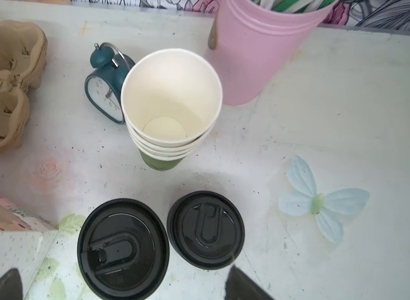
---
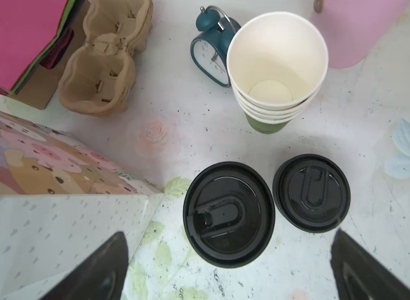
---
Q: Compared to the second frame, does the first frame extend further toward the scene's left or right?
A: right
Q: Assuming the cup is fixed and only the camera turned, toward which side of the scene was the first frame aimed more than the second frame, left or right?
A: right
